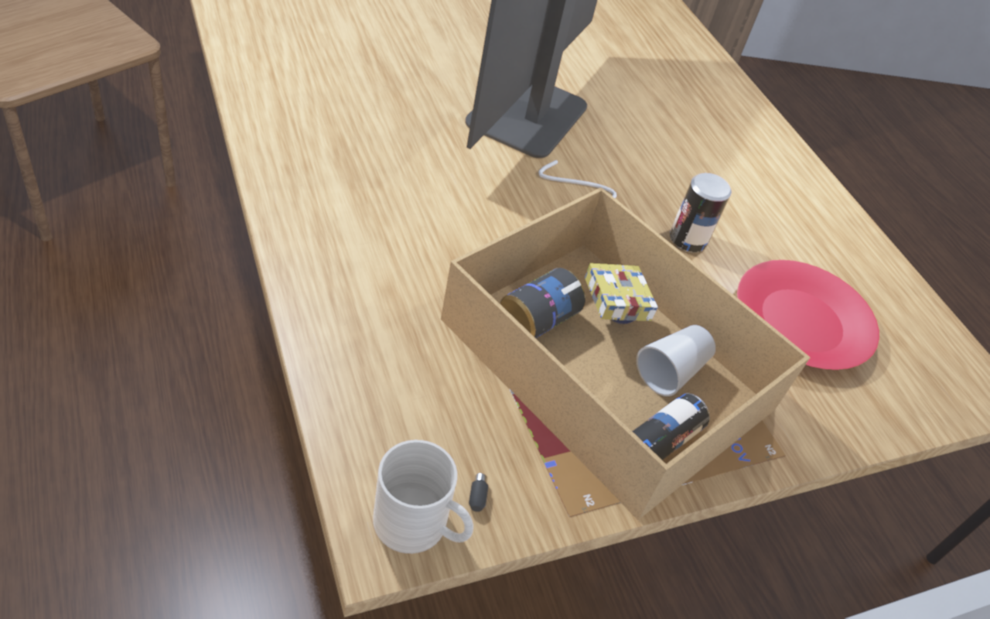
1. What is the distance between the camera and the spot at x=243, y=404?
Close to 2.16 meters.
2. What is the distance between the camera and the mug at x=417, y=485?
Close to 1.09 meters.
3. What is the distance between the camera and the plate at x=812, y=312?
Close to 1.43 meters.
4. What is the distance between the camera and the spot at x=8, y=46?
Close to 2.20 meters.
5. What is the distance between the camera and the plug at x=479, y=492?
Close to 1.09 meters.
